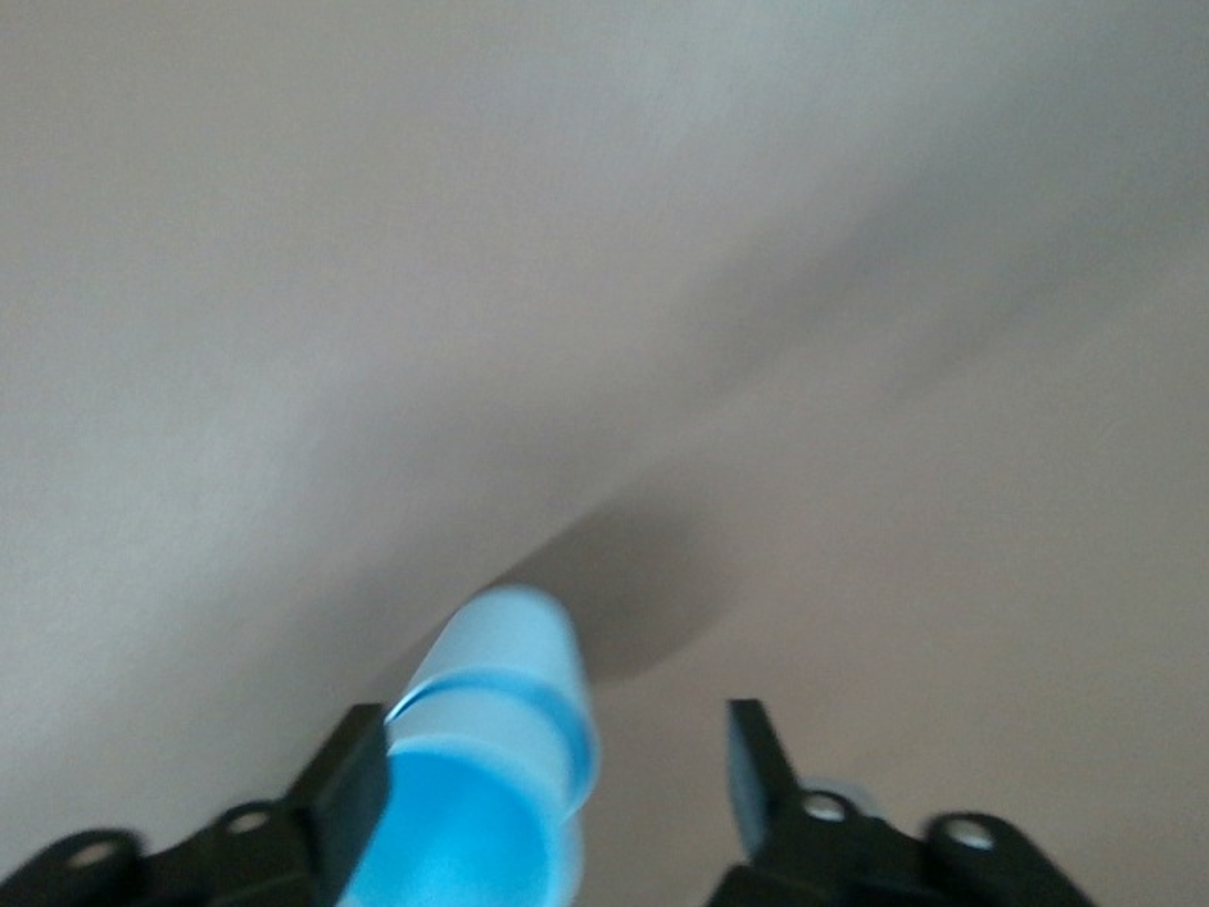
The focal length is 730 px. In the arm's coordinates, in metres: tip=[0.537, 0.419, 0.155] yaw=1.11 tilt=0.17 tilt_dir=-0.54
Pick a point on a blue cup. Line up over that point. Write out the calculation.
Blue cup: at (488, 728)
Spot straight below the gripper: (585, 492)
Gap right in the picture ~ -0.021 m
Gap up in the picture ~ -0.015 m
Picture right, in the arm's axes = (cos(yaw), sin(yaw)) = (cos(1.11), sin(1.11)) = (0.445, 0.896)
Picture up, in the arm's axes = (-sin(yaw), cos(yaw)) = (-0.896, 0.445)
Move = gap right * picture right + gap up * picture up = -0.021 * (0.445, 0.896) + (-0.015) * (-0.896, 0.445) = (0.004, -0.025) m
Target = tip + move = (0.537, 0.419) + (0.004, -0.025) = (0.541, 0.394) m
Length of the move = sqrt(0.004**2 + (-0.025)**2) = 0.025 m
Already lined up (within 0.02 m)? 0.025 >= 0.02, so no
